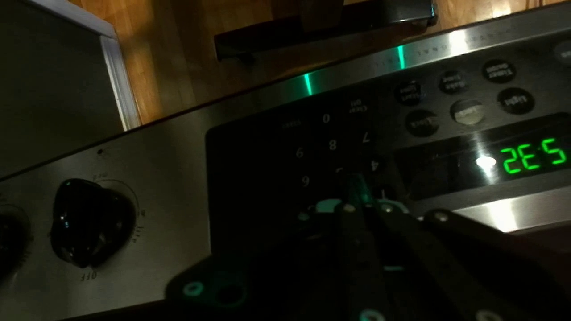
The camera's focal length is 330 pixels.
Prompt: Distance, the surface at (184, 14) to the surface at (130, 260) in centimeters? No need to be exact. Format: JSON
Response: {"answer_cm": 108}

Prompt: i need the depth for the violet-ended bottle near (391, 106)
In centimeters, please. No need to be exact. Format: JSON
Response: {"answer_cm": null}

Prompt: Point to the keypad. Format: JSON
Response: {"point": [312, 165]}

